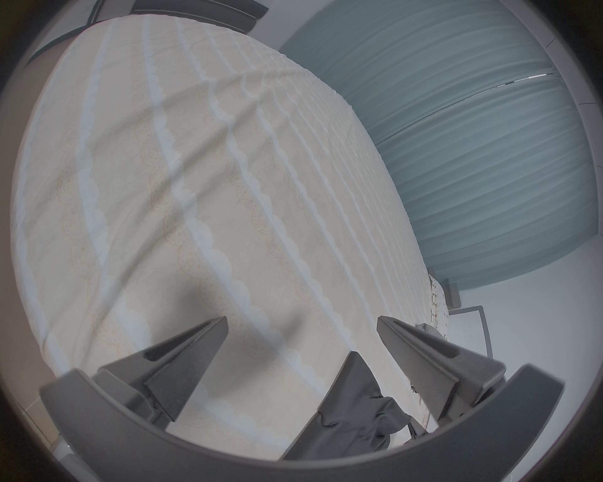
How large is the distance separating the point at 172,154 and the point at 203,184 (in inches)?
1.63

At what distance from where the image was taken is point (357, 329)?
230 millimetres

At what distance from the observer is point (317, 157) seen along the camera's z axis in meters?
0.29

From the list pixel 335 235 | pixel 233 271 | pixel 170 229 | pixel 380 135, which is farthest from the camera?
pixel 380 135

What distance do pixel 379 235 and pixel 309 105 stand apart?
0.40 metres

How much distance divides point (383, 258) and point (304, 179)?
291 mm

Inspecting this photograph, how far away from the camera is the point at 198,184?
0.407ft

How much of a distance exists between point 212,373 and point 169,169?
0.17 meters

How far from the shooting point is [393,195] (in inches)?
32.14

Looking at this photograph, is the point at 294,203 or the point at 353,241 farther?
the point at 353,241

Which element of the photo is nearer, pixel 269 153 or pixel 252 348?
pixel 252 348

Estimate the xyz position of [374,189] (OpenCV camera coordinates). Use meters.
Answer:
(0.262, -0.187, 0.535)

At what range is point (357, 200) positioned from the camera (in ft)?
1.21

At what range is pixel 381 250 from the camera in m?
0.39

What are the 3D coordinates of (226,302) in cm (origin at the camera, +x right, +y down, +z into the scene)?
(-5.9, 4.9, 11.9)

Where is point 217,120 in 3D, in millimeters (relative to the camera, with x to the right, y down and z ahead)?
(-97, -141, 149)

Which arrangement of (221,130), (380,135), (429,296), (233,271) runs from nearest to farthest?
(233,271) < (221,130) < (429,296) < (380,135)

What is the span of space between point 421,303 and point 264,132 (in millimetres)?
951

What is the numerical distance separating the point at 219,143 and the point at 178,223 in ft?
0.33

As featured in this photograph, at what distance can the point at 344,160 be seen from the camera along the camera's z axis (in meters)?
0.40

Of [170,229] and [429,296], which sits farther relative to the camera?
[429,296]

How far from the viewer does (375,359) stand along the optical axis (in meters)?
0.25

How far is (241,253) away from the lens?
0.14 meters
